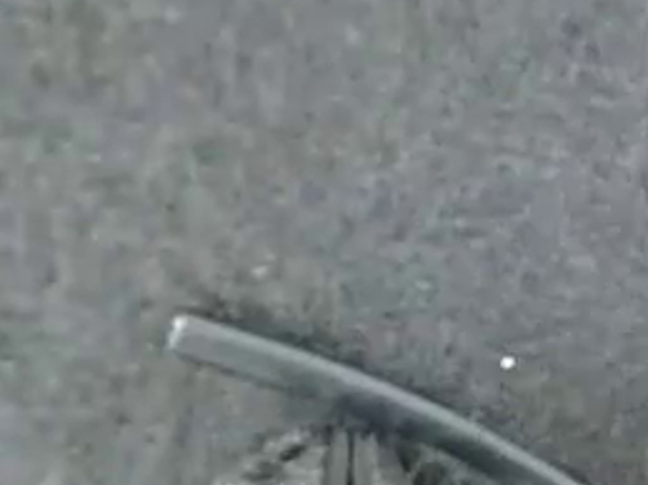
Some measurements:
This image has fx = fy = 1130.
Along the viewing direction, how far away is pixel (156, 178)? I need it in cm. 11.3 cm.
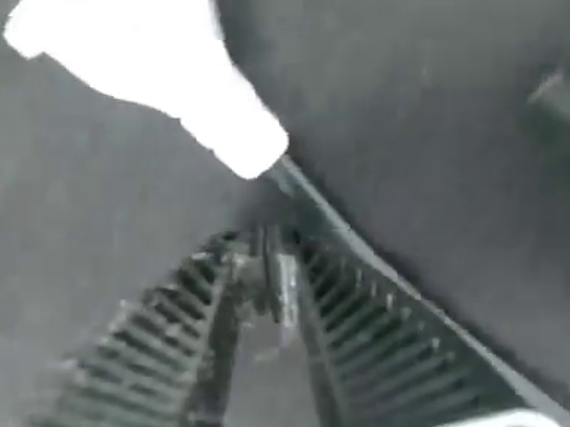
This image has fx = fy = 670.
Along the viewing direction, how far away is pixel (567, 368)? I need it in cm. 13.2 cm.
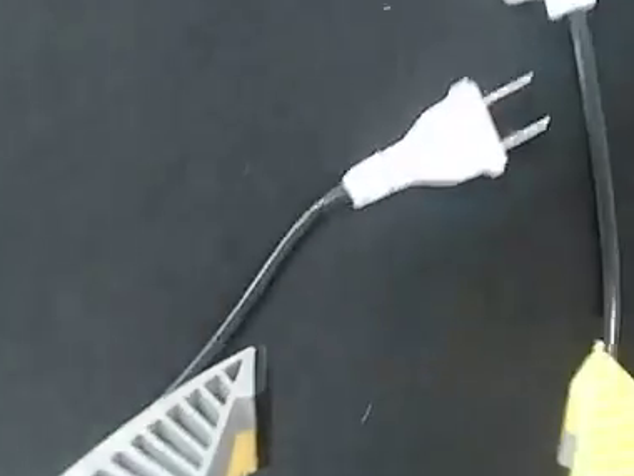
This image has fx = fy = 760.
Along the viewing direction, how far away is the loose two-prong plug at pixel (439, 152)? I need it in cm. 19.1 cm.
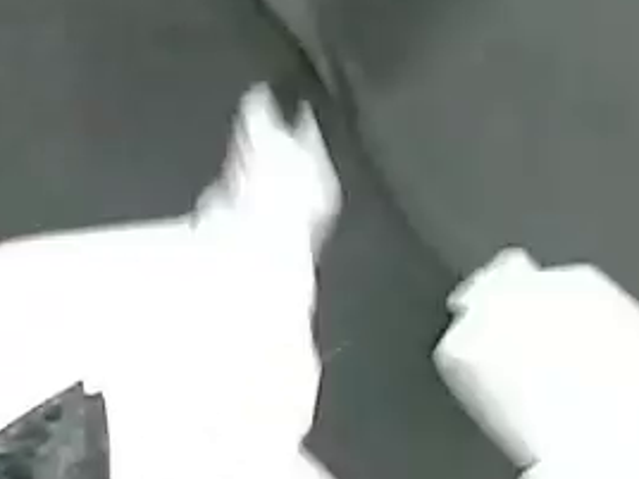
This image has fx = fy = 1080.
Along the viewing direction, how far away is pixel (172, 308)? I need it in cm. 16.9 cm.
